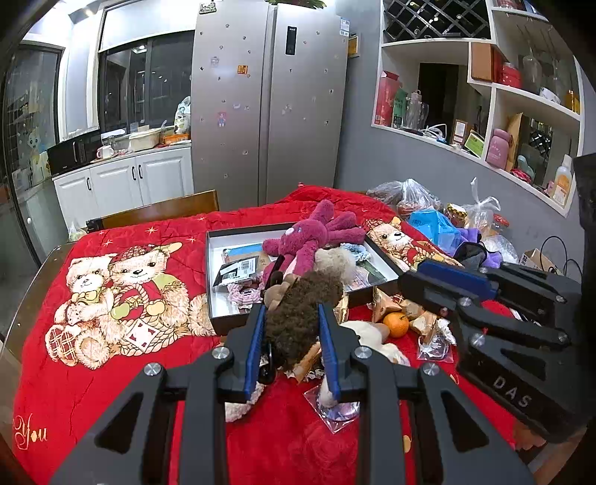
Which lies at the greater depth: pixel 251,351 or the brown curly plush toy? the brown curly plush toy
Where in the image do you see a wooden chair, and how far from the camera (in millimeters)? 159,210, 624mm
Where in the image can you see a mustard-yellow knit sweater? no mustard-yellow knit sweater in view
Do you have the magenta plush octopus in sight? yep
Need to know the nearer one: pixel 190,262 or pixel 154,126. pixel 190,262
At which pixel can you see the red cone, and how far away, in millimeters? not in view
